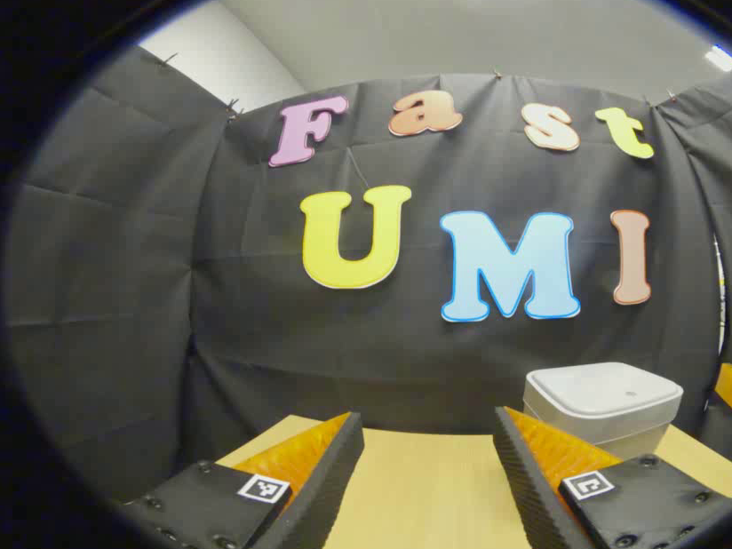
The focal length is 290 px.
[request] I'd like the distance from the camera to point <390, 211>.
[reply] 77.6 cm.
[request] How much is the distance from point <390, 211> to point <428, 317>?
[reply] 34.6 cm.
[request] Given 150 cm, is point <428, 317> nearer the camera than that? Return a boolean.
[reply] True
[request] distance point <247, 107> and point <484, 215>
[reply] 127.7 cm.
[request] What's the depth of point <484, 215> in this frame?
[reply] 70.0 cm.
[request] What's the range from the camera to point <607, 139>?
[reply] 57.2 cm.
[request] So how far away from us is point <426, 331> in this picture?
[reply] 71.9 cm.
